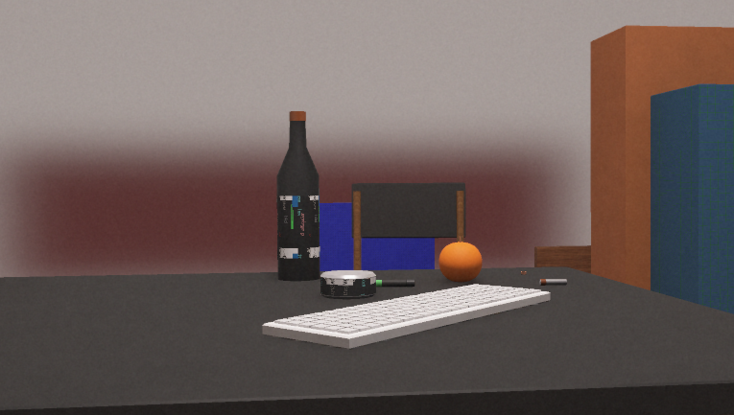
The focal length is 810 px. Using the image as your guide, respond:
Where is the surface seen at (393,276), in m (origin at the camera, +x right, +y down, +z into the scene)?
(0.049, 0.127, 1.484)

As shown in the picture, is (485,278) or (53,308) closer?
(53,308)

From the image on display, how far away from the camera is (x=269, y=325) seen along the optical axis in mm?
902

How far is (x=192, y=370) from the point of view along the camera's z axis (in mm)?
741

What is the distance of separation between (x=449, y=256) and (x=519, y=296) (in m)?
0.27

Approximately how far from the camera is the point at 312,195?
143.0 centimetres

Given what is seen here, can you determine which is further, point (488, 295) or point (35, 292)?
point (35, 292)

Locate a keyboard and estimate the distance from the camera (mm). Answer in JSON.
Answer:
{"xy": [402, 315], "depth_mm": 938}

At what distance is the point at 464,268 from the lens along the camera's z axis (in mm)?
1356

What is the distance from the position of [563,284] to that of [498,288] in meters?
0.22

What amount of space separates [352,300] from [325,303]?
0.152 ft

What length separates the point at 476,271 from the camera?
1368 millimetres

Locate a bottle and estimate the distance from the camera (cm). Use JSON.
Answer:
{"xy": [297, 208], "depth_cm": 141.9}

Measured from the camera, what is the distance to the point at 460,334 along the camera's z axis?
0.91 meters

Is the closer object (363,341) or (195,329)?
(363,341)

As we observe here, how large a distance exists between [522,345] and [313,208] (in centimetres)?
65.8

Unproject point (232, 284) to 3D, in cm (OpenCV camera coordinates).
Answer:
(-23.0, 13.1, 138.6)

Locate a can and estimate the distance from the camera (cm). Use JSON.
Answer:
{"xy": [347, 284], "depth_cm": 118.8}

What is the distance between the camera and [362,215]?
2.98 metres

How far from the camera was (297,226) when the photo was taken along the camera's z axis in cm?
142.0
